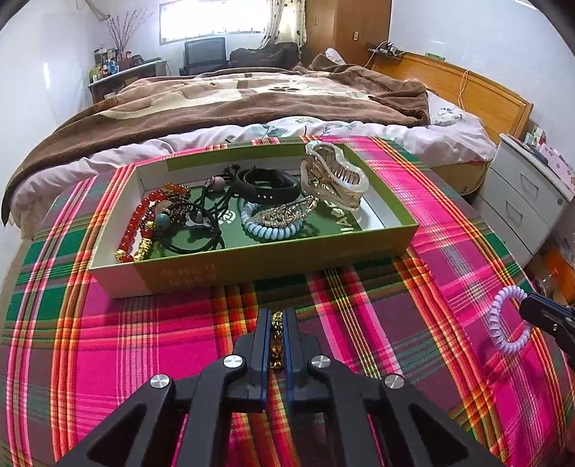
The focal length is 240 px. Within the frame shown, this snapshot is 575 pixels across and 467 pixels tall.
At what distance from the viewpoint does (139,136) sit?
1.509ft

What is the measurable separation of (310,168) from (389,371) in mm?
187

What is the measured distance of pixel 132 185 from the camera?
204 millimetres

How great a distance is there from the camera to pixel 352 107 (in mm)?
786

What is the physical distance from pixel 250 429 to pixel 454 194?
1.183 feet

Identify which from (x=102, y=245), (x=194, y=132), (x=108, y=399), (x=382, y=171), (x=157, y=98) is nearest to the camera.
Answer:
(x=108, y=399)

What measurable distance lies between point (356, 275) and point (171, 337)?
5.37 inches

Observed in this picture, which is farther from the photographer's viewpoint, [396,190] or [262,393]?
[396,190]

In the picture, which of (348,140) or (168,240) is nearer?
(168,240)

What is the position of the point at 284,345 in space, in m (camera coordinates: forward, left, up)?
(0.088, 0.001, -0.045)

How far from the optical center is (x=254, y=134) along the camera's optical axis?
0.500 metres

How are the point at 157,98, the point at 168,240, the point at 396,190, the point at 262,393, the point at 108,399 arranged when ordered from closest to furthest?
the point at 262,393, the point at 108,399, the point at 168,240, the point at 396,190, the point at 157,98

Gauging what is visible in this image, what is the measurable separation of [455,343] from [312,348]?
4.97 inches

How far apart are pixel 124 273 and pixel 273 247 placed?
0.099 meters

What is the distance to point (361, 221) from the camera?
21.5 cm

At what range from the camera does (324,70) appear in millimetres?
1542

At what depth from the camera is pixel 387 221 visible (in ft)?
0.669

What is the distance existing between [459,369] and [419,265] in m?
0.095

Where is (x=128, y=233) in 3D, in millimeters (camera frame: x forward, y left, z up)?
(176, 139, 3)

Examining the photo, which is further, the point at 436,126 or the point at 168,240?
the point at 436,126

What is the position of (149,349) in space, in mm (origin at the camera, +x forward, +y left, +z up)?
(118, 87, -71)

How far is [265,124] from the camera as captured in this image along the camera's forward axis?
55.9cm

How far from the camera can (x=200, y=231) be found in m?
0.193
